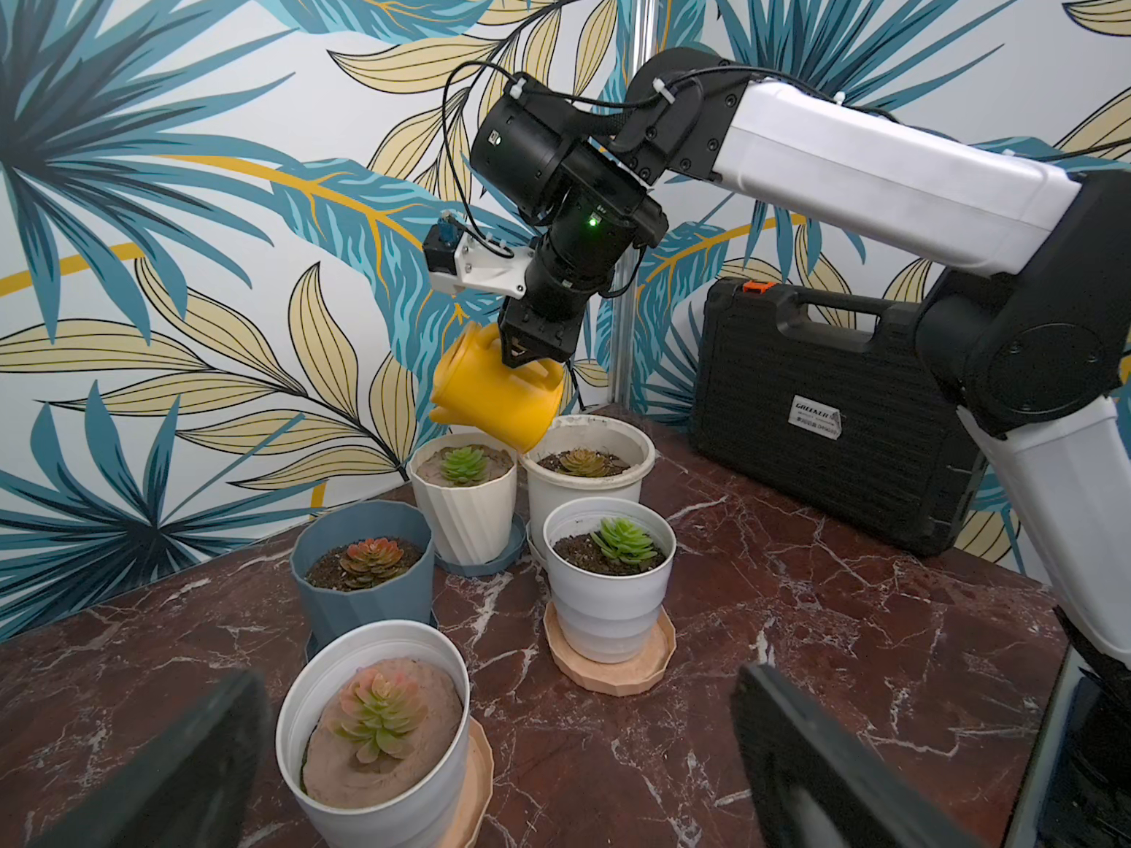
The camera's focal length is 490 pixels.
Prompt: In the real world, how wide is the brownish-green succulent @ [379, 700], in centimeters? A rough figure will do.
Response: Around 5 cm across.

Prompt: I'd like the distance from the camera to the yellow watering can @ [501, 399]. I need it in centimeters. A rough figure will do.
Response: Somewhere near 50 cm.

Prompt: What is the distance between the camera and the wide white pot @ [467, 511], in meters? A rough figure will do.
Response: The camera is 0.57 m from the wide white pot @ [467, 511].

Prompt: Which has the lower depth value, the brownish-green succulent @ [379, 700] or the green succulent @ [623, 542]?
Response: Pretty sure it's the brownish-green succulent.

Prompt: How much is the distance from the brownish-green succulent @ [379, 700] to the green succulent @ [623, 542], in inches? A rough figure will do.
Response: They're about 10 in apart.

